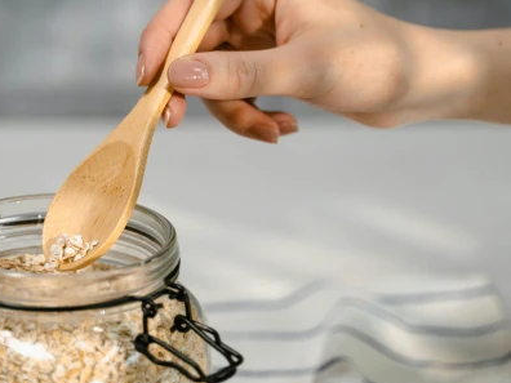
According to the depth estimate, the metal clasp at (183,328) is 24.2 inches from the camera.
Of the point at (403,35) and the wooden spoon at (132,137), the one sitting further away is the point at (403,35).
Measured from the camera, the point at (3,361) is 23.4 inches away.
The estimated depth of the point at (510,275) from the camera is 36.6 inches.
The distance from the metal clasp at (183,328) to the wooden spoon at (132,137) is 3.4 inches.
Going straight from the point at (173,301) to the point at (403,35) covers 8.3 inches.
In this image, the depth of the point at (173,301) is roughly 24.8 inches.
